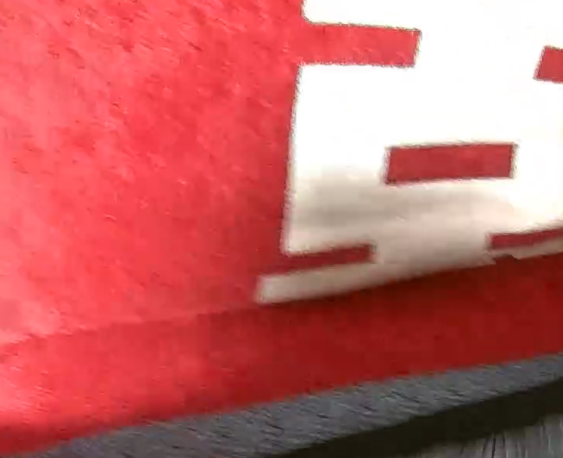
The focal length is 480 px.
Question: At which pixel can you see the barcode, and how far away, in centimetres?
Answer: can't see any barcode

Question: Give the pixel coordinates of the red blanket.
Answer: (x=26, y=127)

